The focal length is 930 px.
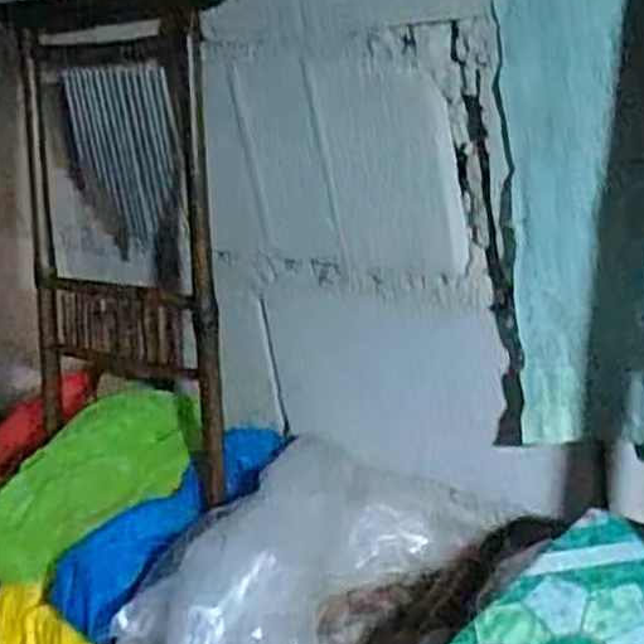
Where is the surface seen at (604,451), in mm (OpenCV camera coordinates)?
(228, 105, 743)

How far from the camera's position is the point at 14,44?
1.230 meters

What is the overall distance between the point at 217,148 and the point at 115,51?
16.4 centimetres

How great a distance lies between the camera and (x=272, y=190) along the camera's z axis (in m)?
1.010

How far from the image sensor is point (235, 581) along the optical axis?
761mm

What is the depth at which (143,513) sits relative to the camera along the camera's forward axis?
36.70 inches

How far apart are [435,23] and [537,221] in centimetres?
17.8

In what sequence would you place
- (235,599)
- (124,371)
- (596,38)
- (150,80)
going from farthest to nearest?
(124,371) > (150,80) > (235,599) > (596,38)

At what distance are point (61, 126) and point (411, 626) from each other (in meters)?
0.783

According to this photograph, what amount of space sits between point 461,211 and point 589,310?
150 millimetres

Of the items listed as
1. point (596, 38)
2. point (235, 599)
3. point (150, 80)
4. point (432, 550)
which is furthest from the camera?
point (150, 80)

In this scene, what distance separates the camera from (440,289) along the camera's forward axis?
0.828 meters

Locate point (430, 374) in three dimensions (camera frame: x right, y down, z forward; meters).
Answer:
(0.104, 0.050, 0.891)

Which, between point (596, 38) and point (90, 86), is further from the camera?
point (90, 86)

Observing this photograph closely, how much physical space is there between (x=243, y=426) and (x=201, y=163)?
1.029ft

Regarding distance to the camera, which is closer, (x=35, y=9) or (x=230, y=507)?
(x=230, y=507)

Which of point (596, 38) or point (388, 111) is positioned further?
point (388, 111)

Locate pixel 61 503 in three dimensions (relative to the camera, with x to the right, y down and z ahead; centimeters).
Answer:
(-26.0, 18.1, 97.0)

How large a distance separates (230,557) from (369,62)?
16.91 inches

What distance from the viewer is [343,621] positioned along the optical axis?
801 mm

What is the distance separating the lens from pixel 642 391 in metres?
0.694

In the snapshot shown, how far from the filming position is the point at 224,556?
2.609ft

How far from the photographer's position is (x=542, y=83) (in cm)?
65.5
